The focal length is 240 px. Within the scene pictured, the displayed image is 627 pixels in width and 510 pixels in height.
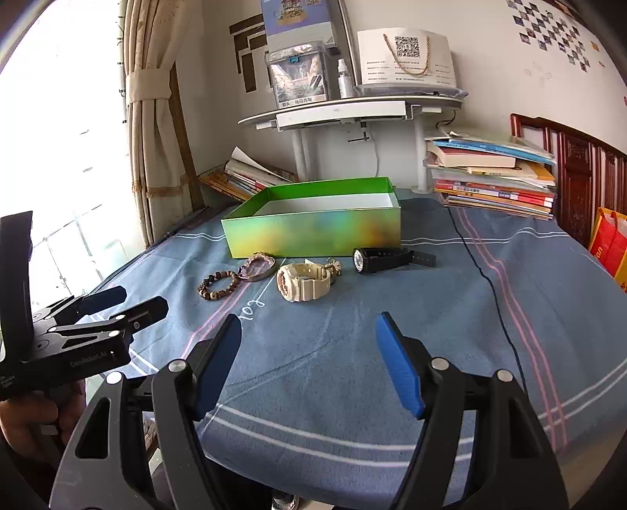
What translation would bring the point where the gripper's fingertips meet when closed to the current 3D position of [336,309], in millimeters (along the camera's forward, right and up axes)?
(132, 28, -24)

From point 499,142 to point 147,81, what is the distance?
81.1 cm

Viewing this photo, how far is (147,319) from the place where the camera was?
5.61 inches

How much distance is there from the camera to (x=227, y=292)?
1.034 feet

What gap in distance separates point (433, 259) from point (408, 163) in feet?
1.507

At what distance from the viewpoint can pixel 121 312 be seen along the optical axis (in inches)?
5.00

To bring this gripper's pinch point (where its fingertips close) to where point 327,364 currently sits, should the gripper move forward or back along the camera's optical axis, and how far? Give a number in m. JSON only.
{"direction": "forward", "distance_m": 0.069}

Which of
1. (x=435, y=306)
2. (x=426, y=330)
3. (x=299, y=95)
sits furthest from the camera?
(x=299, y=95)

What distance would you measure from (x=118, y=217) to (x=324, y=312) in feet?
2.102

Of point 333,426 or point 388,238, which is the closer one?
point 333,426

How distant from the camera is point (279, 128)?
1.414 feet

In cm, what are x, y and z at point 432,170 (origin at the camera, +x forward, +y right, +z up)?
(44.8, 26.2, 18.2)

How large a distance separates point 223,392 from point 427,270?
10.91 inches

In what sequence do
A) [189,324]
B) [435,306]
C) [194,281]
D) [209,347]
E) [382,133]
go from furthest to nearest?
[382,133]
[194,281]
[189,324]
[435,306]
[209,347]

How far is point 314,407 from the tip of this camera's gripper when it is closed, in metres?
0.088

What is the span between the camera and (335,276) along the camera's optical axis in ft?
1.034

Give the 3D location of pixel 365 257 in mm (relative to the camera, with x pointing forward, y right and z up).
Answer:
(293, 68, -3)

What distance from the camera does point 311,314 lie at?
260 mm

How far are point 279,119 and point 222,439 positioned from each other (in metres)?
0.494

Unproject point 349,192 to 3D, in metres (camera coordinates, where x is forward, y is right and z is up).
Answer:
(0.505, 0.084, 0.135)

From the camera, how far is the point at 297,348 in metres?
0.219

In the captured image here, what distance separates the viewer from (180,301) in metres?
0.308

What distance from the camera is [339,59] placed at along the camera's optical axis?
443mm

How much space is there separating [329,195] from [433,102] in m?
0.299

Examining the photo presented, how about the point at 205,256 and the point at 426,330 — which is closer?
the point at 426,330

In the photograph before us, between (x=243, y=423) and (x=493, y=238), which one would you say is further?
(x=493, y=238)

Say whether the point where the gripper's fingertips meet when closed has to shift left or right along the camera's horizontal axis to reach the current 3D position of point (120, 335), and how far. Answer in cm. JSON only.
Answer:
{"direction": "left", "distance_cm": 11.1}
